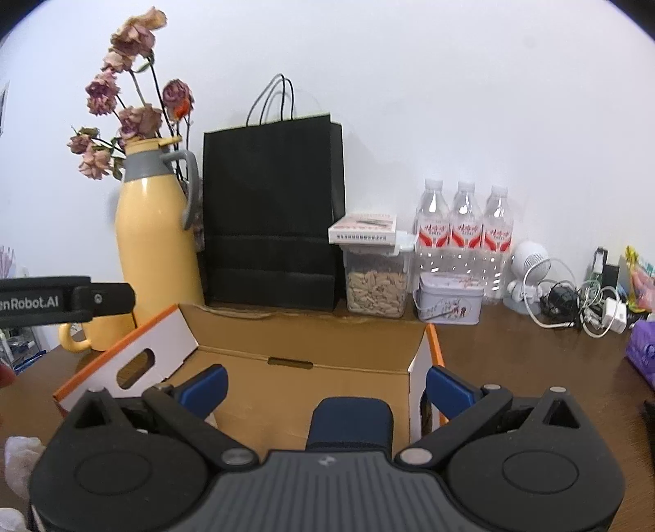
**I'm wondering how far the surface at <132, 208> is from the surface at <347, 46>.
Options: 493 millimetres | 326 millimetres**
493 millimetres

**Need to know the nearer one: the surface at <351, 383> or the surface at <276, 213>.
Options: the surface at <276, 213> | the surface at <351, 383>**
the surface at <351, 383>

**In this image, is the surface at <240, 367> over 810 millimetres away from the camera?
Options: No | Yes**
No

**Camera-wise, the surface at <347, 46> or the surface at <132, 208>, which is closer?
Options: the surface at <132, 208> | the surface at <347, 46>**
the surface at <132, 208>

